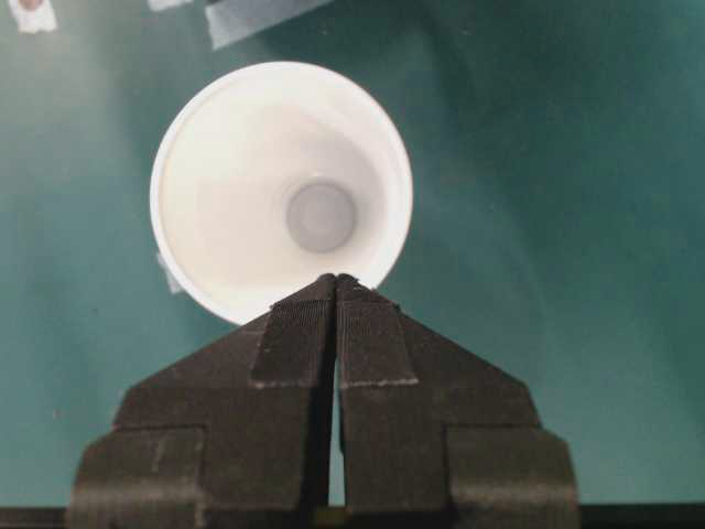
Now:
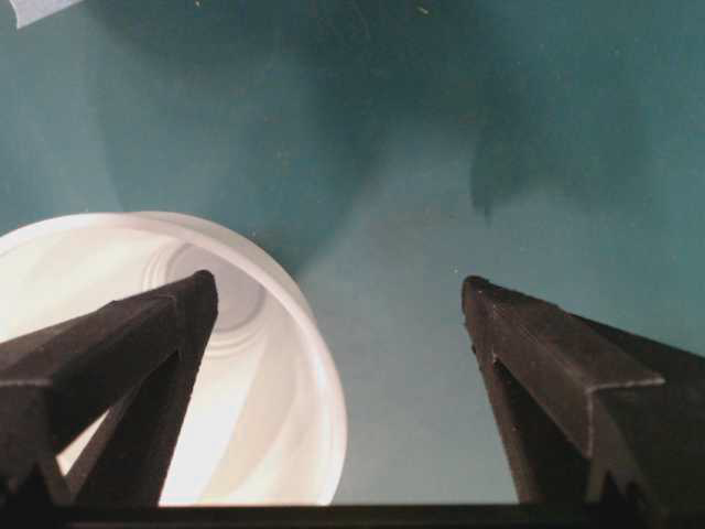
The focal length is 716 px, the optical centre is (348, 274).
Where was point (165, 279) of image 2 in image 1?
[278, 211]
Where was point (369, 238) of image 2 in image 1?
[424, 182]
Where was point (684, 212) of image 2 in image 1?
[658, 161]
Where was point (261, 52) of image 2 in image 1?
[352, 56]
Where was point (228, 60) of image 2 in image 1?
[330, 61]
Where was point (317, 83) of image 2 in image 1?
[388, 75]
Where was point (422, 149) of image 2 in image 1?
[461, 118]
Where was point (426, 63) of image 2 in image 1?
[462, 61]
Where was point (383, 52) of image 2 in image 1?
[433, 55]
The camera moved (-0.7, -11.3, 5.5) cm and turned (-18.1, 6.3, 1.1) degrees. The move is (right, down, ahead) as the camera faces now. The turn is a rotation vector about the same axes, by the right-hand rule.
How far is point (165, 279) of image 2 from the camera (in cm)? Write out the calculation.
Same point in image 1: (278, 211)
Lens distortion: small
Corrected for the turn = (278, 211) rotated by (18.1, -6.3, -1.1) degrees = (184, -33)
Parallax in y = -33 - 279 = -312 px
Pixels from centre = -33 - 274 = -307 px
Depth = (focal length × move down - pixels from centre × move ahead) / parallax = (716 × (-11.3) - (-307) × 5.5) / (-312) = (-8090.8 - (-1688.5)) / (-312) = -6402.3 / (-312) = 20.5 cm
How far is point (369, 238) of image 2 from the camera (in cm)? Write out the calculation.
Same point in image 1: (424, 182)
Lens distortion: small
Corrected for the turn = (424, 182) rotated by (18.1, -6.3, -1.1) degrees = (344, -66)
Parallax in y = -66 - 238 = -304 px
Pixels from centre = -66 - 274 = -340 px
Depth = (focal length × move down - pixels from centre × move ahead) / parallax = (716 × (-11.3) - (-340) × 5.5) / (-304) = (-8090.8 - (-1870)) / (-304) = -6220.8 / (-304) = 20.5 cm
